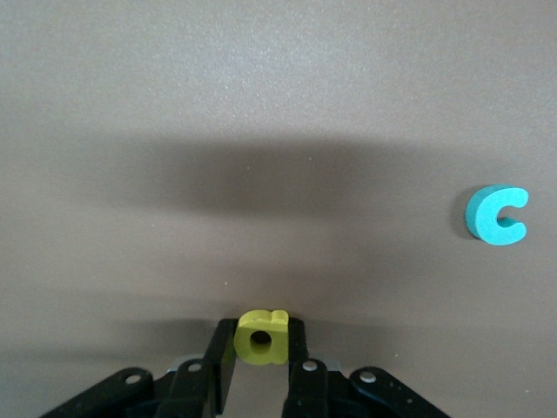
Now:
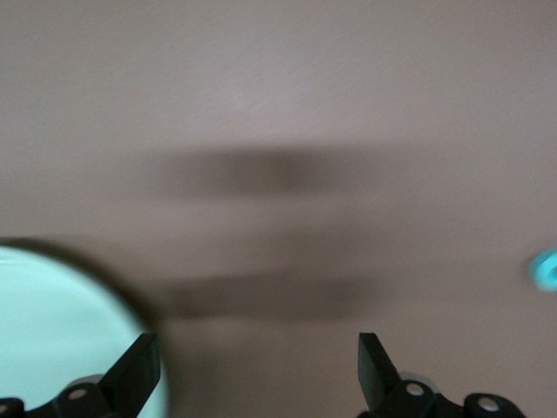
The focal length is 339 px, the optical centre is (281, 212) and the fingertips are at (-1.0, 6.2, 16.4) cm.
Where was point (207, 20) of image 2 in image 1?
out of view
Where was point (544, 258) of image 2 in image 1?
[481, 197]
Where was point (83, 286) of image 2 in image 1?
out of view
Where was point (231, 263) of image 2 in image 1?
out of view
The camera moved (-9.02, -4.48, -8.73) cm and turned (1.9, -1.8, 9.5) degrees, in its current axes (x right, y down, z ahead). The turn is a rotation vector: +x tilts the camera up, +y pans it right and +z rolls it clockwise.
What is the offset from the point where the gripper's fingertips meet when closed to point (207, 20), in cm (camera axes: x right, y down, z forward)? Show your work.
Match in image 1: out of view, so can't triangulate
Depth ≈ 19.1 cm
Right of the camera ≈ -4.2 cm
Down from the camera ≈ -11.0 cm
From the fingertips = (right, down, depth) − fingertips = (-4.2, -11.0, 19.1) − (-1.0, 6.2, 16.4) = (-3.2, -17.2, 2.7) cm
If I closed now, would that point be between the fingertips? no
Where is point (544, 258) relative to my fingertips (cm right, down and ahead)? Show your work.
Match in image 1: (481, 197)
Lens distortion: small
With the camera's turn undone = (481, 197) rotated by (-1.9, 1.8, -9.5) degrees = (491, 174)
Shift in y = 174 − 258 = -84 px
Pixels from centre = 174 − 212 = -38 px
Depth = (focal length × move down − pixels from centre × move ahead) / shift = (339 × (-4.48) − (-38) × (-8.73)) / (-84) = (-1518.72 − 331.74) / (-84) = -1850.46 / (-84) = 22.0 cm
Right of the camera ≈ 17.3 cm
Down from the camera ≈ 3.0 cm
From the fingertips = (right, down, depth) − fingertips = (17.3, 3.0, 22.0) − (-1.0, 6.2, 16.4) = (18.3, -3.2, 5.6) cm
If I closed now, would that point be between the fingertips? no
